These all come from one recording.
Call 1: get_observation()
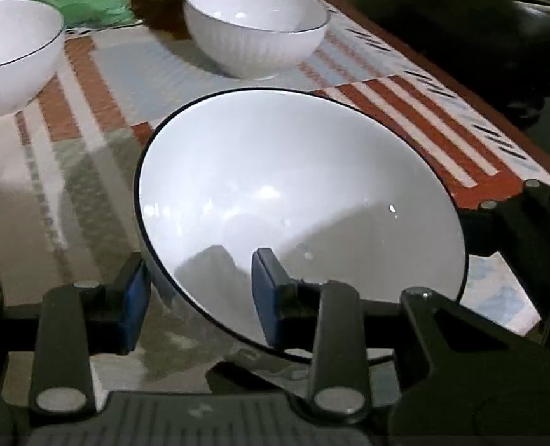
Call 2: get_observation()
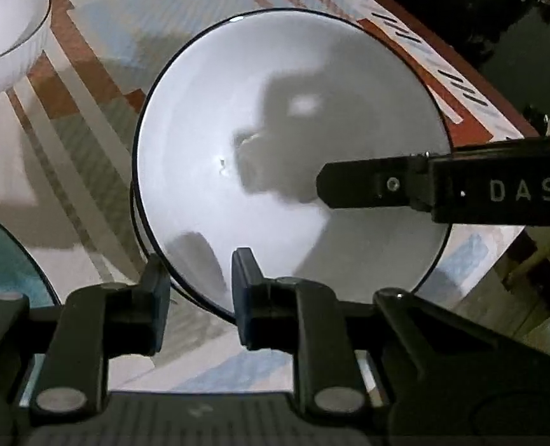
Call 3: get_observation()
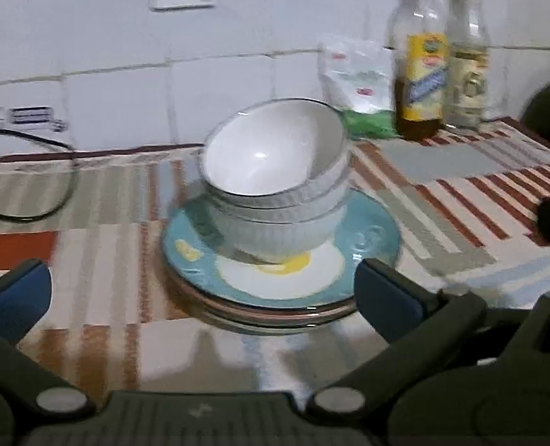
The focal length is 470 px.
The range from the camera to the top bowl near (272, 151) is forty-one centimetres.
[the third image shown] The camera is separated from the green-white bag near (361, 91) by sixty-eight centimetres.
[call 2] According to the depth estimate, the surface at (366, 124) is nineteen centimetres from the camera.
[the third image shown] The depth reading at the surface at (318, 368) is thirty-three centimetres.
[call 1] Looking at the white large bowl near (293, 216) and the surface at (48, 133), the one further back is the surface at (48, 133).
